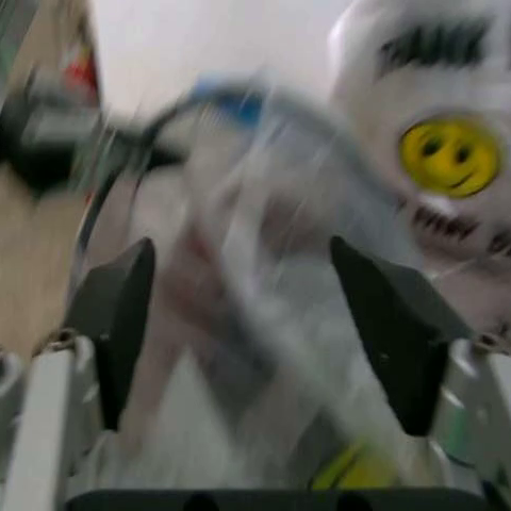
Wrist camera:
Judging from the image, the yellow smiley near x=450, y=155 is about 10cm long.
The camera sees the yellow smiley near x=450, y=155 at a depth of 37cm.
